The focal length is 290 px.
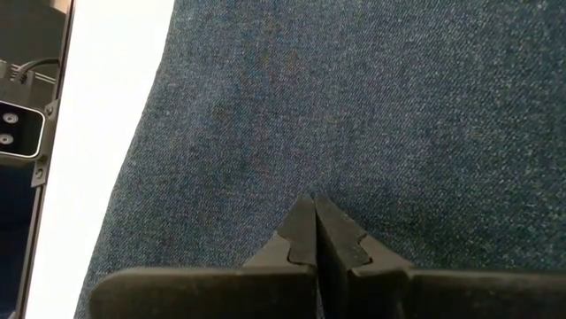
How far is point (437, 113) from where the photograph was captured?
0.097m

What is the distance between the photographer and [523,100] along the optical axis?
8.9cm

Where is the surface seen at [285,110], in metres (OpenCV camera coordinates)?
(0.001, -0.021, 0.120)

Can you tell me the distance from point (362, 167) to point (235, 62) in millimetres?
76

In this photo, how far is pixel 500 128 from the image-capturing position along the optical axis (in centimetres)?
8.9

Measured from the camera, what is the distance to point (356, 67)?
11.2 cm

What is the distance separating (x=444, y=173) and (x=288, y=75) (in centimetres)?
7.1

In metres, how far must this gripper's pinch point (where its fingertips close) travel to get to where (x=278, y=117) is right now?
0.040

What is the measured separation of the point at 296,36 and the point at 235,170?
0.209 feet

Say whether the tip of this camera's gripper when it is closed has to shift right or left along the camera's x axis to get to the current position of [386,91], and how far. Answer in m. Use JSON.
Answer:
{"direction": "right", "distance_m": 0.027}

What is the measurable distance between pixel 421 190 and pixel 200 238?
87 mm

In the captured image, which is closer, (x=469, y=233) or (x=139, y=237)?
(x=469, y=233)

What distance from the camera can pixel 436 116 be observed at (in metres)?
0.097

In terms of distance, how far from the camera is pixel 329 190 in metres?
0.105

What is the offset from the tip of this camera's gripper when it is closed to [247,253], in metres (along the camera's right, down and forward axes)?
(-0.025, 0.017, 0.002)

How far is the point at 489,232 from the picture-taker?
0.276 ft

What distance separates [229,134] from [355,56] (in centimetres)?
6.1

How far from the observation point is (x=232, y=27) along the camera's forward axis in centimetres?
13.7

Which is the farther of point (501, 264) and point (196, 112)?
point (196, 112)

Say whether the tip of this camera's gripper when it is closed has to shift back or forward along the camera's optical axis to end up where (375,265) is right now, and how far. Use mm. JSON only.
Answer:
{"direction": "back", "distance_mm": 50}

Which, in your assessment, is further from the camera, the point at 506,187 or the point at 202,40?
the point at 202,40

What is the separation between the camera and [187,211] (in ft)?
0.402

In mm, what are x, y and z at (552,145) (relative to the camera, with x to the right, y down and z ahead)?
(78, -4, 83)

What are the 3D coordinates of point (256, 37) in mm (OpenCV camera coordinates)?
(-12, -57, 132)

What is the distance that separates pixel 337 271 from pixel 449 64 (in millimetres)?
82
